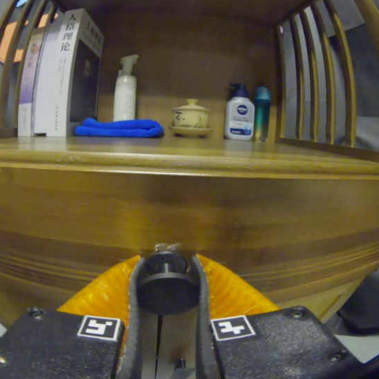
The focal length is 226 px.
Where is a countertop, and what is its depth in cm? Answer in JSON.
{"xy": [166, 156], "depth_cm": 14.3}
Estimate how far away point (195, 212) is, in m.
0.139
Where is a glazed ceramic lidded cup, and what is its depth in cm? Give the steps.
Pixel: (191, 117)
Endpoints: (171, 117), (208, 118)
Apparent size = sqrt((208 - 171)^2 + (118 - 117)^2) = 37 px
Real size ≈ 6.8 cm
Distance from the camera = focal length * real size / apparent size = 226 * 6.8 / 37 = 41.5 cm
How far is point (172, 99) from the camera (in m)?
0.474
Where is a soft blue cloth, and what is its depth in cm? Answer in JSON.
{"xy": [119, 128], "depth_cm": 34.3}
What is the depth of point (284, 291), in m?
0.155
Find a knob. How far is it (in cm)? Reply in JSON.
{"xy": [166, 282], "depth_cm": 10.2}
